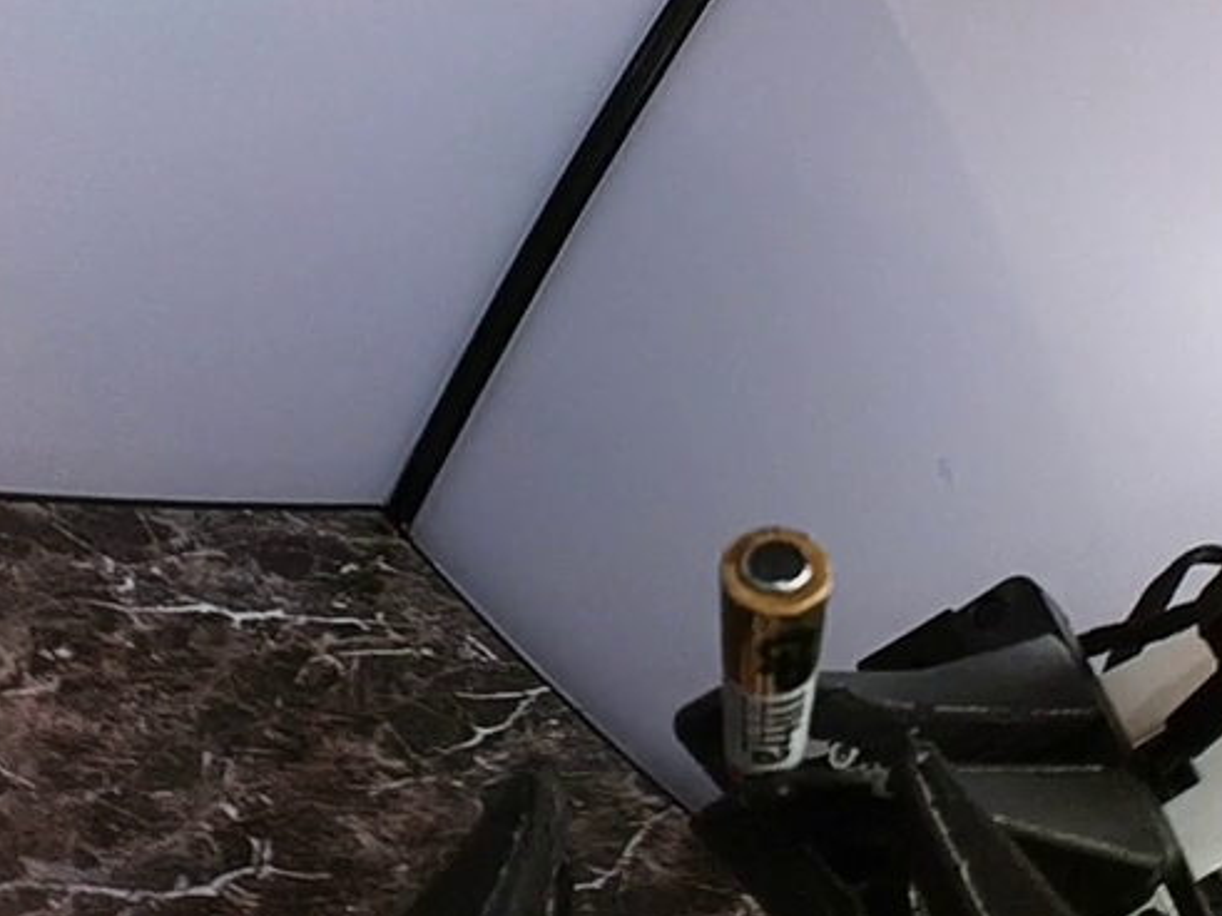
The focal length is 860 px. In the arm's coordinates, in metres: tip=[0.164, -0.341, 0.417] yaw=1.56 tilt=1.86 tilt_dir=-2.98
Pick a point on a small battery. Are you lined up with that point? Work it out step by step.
Small battery: at (767, 730)
Where the gripper would land if it went straight down: (731, 789)
Error right in the image ≈ -0.002 m
Error up in the image ≈ -0.005 m, ignoring height (the point only appears above the landing spot because of the viewpoint)
Image right, in the arm's axes = (cos(yaw), sin(yaw)) = (cos(1.56), sin(1.56)) = (0.011, 1.000)
Image up, in the arm's axes = (-sin(yaw), cos(yaw)) = (-1.000, 0.011)
Move = error right * image right + error up * image up = -0.002 * (0.011, 1.000) + (-0.005) * (-1.000, 0.011) = (0.005, -0.002) m
Goal = tip + move = (0.164, -0.341) + (0.005, -0.002) = (0.169, -0.343) m
Length of the move = sqrt(0.005^2 + (-0.002)^2) = 0.005 m
Lined up (within 0.02 m)? 0.005 < 0.02, so yes
